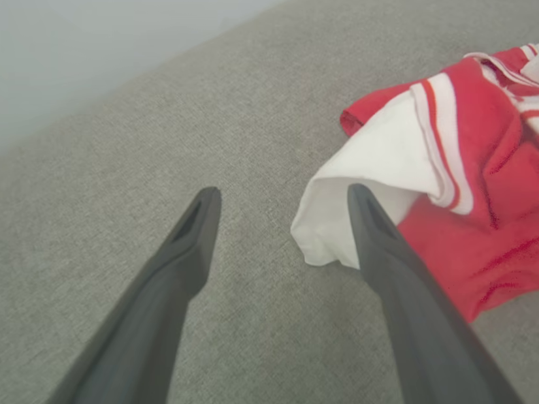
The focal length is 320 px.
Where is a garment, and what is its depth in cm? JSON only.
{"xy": [528, 170], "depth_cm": 11.1}
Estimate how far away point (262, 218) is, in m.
0.205
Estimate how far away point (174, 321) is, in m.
0.069
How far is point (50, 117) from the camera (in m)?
0.435
